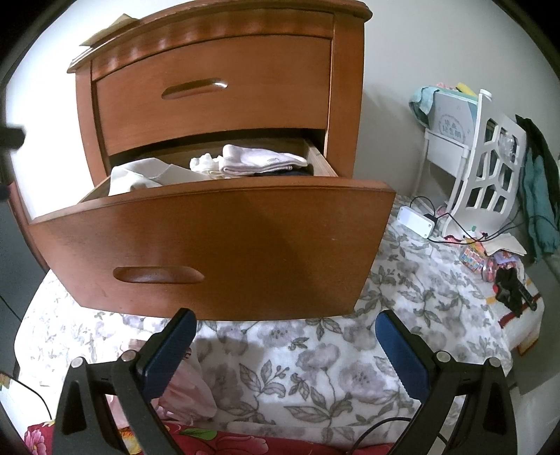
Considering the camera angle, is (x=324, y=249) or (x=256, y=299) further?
(x=256, y=299)

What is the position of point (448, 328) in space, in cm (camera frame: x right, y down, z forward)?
(32.5, 16.3, 30.8)

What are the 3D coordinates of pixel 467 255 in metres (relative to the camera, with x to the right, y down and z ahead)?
(0.501, 0.025, 0.428)

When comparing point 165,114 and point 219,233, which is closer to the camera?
point 219,233

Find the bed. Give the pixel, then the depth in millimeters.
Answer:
[315, 367], 283 millimeters

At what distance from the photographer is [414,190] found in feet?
2.434

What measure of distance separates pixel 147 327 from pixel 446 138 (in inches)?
37.02

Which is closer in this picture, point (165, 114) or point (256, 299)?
point (256, 299)

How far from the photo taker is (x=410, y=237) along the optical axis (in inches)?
20.77

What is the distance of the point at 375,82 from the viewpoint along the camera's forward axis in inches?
19.53

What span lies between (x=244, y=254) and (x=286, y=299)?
0.064 m

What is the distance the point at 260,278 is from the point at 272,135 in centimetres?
32.7

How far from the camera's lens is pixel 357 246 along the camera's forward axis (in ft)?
0.515

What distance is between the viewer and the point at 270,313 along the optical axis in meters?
0.206

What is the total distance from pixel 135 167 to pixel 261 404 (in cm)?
34.0

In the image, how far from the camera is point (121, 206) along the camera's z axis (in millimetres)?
119

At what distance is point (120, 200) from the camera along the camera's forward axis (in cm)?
11.8

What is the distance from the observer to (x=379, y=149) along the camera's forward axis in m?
0.649
